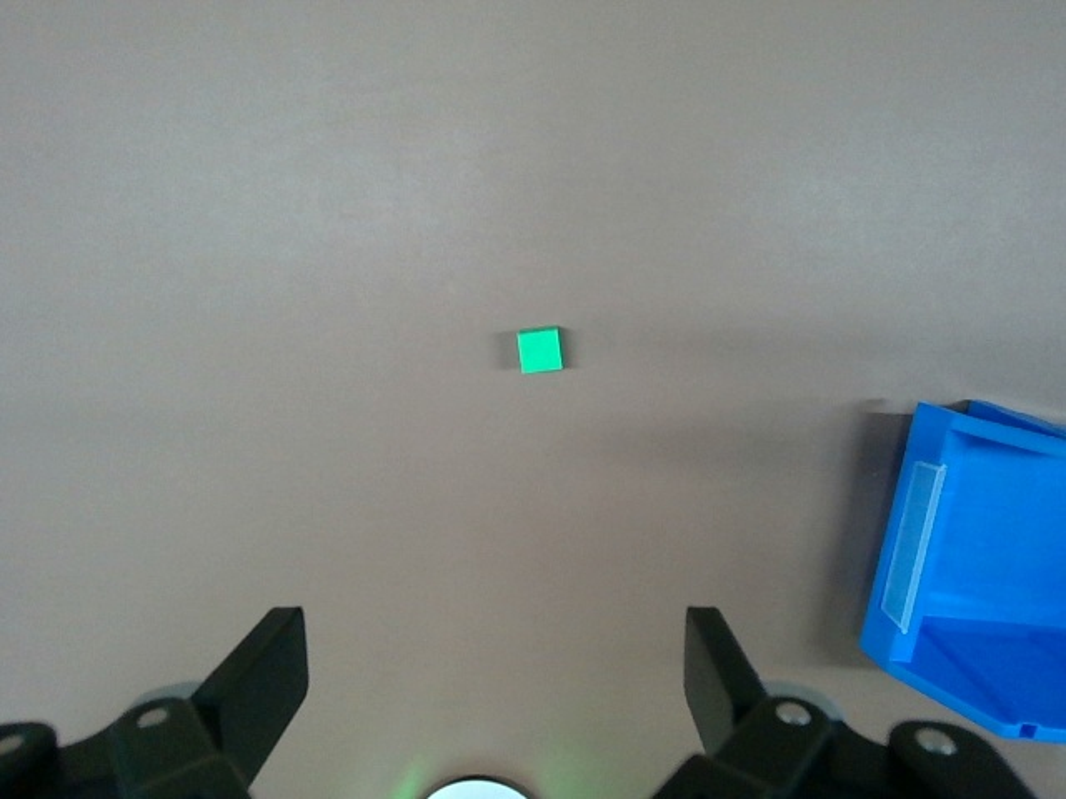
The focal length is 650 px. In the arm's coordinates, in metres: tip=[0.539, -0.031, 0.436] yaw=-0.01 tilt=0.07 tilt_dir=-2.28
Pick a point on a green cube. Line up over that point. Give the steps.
Green cube: at (538, 352)
Where the gripper would land: (547, 412)
Error right in the picture ≈ -0.006 m
Error up in the picture ≈ 0.054 m
Picture right, in the arm's axes = (cos(yaw), sin(yaw)) = (cos(-0.01), sin(-0.01)) = (1.000, -0.010)
Picture up, in the arm's axes = (-sin(yaw), cos(yaw)) = (0.010, 1.000)
Move = error right × picture right + error up × picture up = -0.006 × (1.000, -0.010) + 0.054 × (0.010, 1.000) = (-0.005, 0.054) m
Target = tip + move = (0.539, -0.031) + (-0.005, 0.054) = (0.534, 0.023) m
Distance to move = √((-0.005)² + 0.054²) = 0.054 m
Lined up before the move (within 0.02 m)? 0.054 ≥ 0.02, so no
